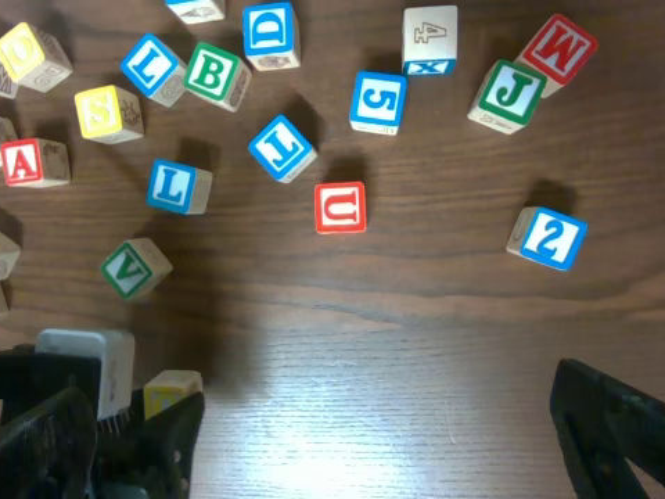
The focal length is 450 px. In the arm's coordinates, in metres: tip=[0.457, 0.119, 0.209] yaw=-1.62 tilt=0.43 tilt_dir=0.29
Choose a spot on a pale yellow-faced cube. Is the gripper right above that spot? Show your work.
Pale yellow-faced cube: at (110, 117)
Going straight down, the gripper lands at: (355, 291)
Offset right in the picture ≈ -0.161 m
Offset up in the picture ≈ 0.114 m
Picture right, in the arm's axes = (cos(yaw), sin(yaw)) = (cos(-1.62), sin(-1.62)) = (-0.049, -0.999)
Picture up, in the arm's axes = (-sin(yaw), cos(yaw)) = (0.999, -0.049)
Move = offset right × picture right + offset up × picture up = -0.161 × (-0.049, -0.999) + 0.114 × (0.999, -0.049) = (0.122, 0.155) m
New position = tip + move = (0.457, 0.119) + (0.122, 0.155) = (0.579, 0.274) m
Length of the move = √(0.122² + 0.155²) = 0.197 m
Lined up (within 0.02 m)? 0.197 ≥ 0.02, so no
